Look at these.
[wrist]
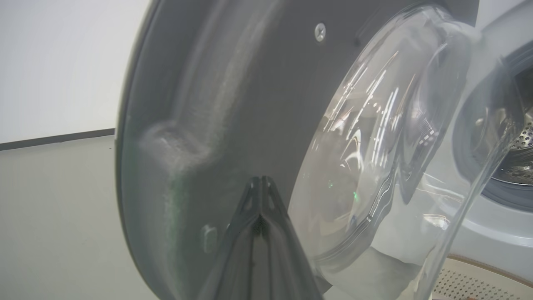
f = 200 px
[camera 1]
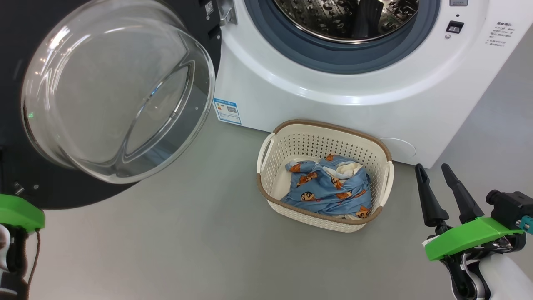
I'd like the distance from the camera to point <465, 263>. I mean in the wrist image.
45.5 cm

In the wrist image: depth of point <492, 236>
41.4 cm

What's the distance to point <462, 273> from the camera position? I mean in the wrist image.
46.1 cm

